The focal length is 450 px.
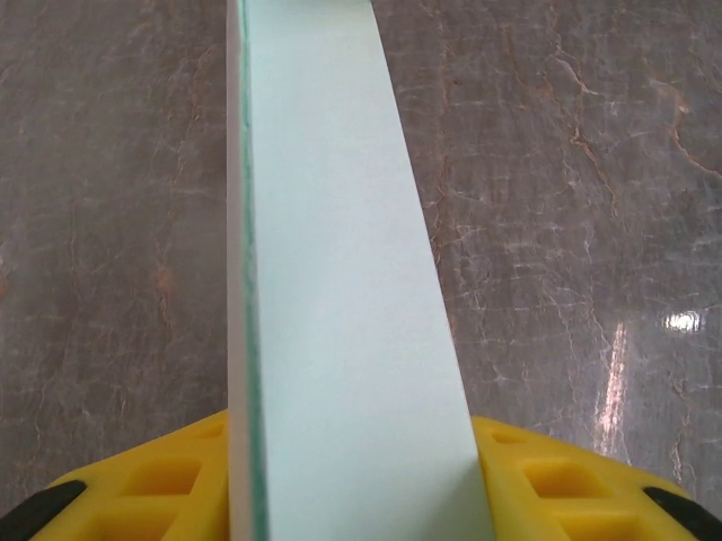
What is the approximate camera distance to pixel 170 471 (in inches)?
2.65

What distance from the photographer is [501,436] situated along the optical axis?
0.079 m

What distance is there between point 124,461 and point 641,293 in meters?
0.270

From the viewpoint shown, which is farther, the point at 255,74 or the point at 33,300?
the point at 33,300

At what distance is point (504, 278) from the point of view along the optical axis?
0.257 metres

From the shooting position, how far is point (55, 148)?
303 millimetres

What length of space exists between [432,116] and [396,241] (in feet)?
0.801

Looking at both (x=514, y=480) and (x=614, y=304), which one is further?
(x=614, y=304)

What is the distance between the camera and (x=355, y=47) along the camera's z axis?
11.6cm

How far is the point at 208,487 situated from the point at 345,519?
20mm

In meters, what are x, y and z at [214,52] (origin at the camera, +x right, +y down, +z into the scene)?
(-0.107, -0.167, 0.335)

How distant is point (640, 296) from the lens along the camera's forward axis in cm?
25.0

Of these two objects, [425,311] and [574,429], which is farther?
[574,429]

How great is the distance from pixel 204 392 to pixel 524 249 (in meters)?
0.199

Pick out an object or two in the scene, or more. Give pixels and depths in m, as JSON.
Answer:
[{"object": "paper box", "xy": [339, 282], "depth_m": 0.080}]

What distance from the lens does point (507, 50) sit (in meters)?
0.327

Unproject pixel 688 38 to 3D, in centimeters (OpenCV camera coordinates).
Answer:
(24.7, -17.2, 32.6)

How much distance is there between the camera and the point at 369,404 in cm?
7.0
